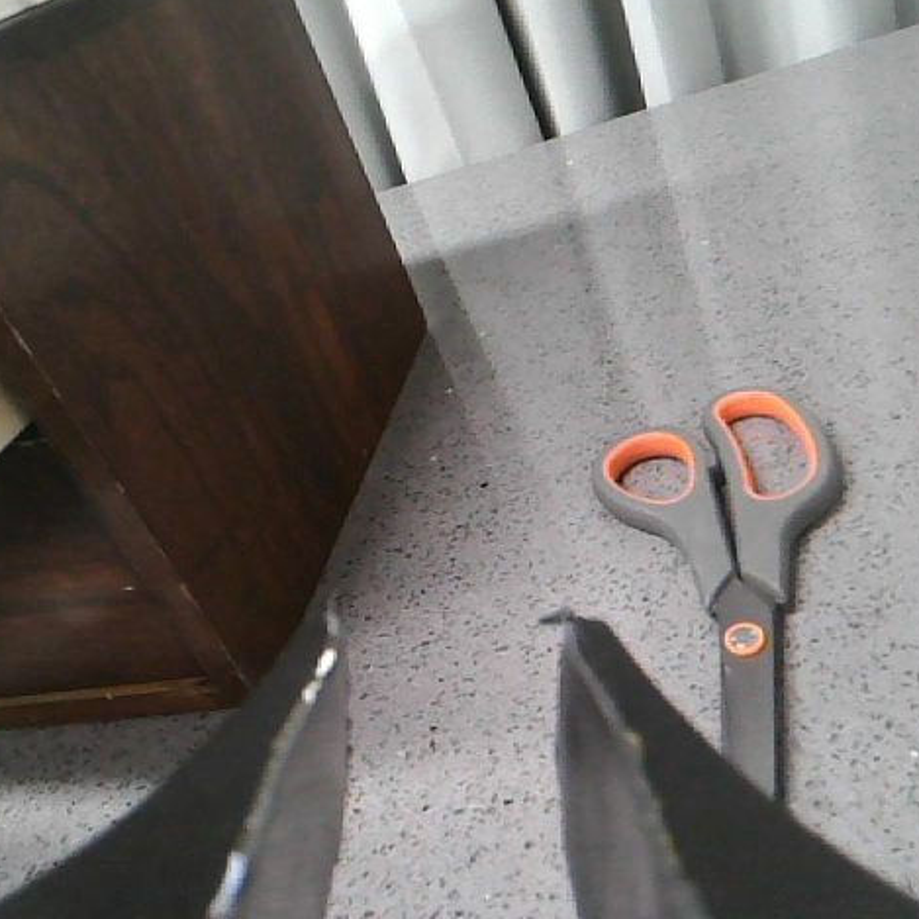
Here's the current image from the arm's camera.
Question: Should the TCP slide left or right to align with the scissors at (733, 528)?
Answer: Right.

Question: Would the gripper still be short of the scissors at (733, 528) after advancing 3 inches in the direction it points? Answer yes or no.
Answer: Yes.

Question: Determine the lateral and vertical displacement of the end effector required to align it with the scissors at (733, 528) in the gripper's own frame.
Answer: 3.5 inches to the right, then 2.4 inches down.

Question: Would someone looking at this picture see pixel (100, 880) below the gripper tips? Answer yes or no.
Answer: Yes.

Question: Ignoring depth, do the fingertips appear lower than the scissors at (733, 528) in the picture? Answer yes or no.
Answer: Yes.

